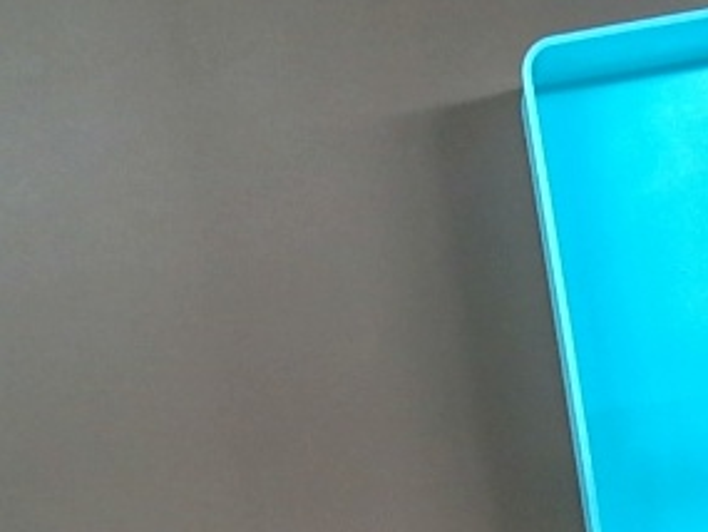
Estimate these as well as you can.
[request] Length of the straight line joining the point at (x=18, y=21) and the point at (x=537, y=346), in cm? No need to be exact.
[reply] about 34 centimeters
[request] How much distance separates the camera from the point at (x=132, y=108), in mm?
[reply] about 550 millimeters
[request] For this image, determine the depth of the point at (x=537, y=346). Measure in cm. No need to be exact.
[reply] about 54 centimeters
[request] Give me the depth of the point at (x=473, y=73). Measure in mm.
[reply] about 538 millimeters
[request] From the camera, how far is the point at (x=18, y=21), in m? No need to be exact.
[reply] about 0.55 meters
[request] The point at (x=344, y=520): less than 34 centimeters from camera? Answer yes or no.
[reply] no
